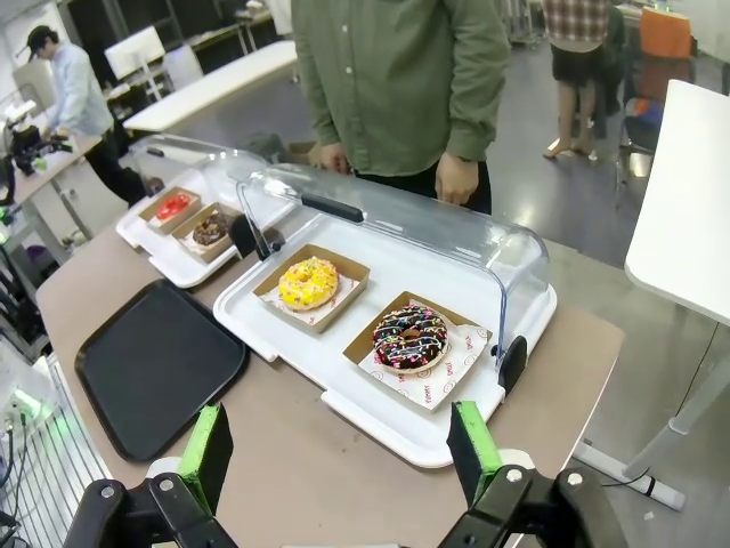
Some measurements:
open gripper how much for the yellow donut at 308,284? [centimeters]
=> 9.3 cm
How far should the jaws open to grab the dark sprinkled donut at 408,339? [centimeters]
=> 9.1 cm
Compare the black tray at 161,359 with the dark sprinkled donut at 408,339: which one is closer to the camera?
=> The dark sprinkled donut
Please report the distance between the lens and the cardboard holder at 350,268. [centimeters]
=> 63.0 cm
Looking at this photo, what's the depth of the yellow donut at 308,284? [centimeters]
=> 60.6 cm
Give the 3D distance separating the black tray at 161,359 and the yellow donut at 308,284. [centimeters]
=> 27.9 cm
